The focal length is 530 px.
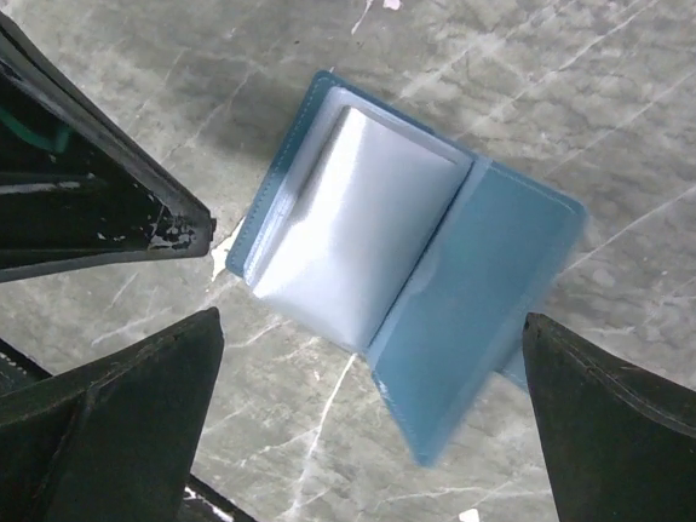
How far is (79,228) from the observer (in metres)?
0.150

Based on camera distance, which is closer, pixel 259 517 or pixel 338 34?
pixel 338 34

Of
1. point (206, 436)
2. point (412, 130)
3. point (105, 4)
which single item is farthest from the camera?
point (206, 436)

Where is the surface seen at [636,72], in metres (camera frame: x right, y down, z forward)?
(0.120, -0.079, 0.207)

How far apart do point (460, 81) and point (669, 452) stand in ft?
0.619

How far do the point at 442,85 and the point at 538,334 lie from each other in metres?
0.137

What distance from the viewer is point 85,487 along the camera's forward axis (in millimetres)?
87

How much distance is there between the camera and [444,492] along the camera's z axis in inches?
10.13

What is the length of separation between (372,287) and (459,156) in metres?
0.066

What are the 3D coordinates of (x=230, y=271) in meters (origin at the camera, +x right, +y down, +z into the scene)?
(-0.057, 0.005, 0.264)

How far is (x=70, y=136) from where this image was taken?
138 mm

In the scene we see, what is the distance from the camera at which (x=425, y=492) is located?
10.22 inches

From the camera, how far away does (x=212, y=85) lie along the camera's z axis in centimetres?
25.1

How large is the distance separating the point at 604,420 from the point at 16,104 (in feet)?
0.478

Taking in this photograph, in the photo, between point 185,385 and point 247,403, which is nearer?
point 185,385

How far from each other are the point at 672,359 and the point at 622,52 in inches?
5.29

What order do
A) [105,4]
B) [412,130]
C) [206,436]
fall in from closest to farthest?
[412,130] → [105,4] → [206,436]

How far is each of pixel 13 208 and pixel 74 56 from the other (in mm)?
159

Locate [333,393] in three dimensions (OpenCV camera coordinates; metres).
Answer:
(-0.007, 0.065, 0.262)

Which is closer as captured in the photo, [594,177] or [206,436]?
[594,177]

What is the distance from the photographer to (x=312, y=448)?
0.270 meters

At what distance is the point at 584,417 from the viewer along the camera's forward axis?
98 millimetres

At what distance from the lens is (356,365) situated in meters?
0.257
